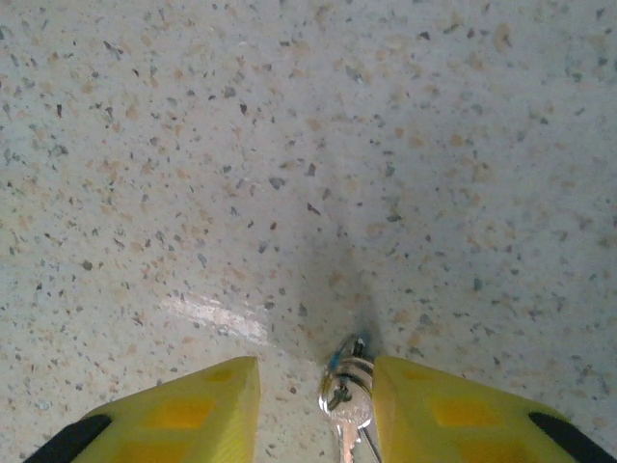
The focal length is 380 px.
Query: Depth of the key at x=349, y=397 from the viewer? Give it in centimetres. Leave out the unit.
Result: 10.5
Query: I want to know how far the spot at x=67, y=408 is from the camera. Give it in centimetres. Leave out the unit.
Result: 13.6
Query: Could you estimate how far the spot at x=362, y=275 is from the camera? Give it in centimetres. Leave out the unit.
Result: 10.0
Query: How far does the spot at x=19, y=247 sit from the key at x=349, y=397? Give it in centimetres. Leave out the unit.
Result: 11.9
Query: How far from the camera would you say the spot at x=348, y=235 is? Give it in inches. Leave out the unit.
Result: 3.9
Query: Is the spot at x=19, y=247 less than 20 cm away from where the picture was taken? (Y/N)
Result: Y
